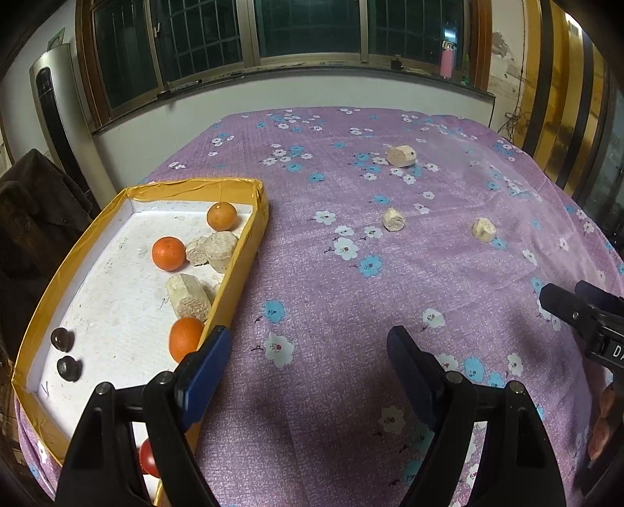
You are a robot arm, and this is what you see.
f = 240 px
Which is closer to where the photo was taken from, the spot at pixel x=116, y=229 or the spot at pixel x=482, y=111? The spot at pixel x=116, y=229
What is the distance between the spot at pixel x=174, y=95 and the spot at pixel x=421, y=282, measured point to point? 60.5 inches
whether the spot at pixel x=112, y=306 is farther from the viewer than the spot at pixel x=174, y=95 Nope
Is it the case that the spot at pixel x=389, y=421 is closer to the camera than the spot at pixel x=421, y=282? Yep
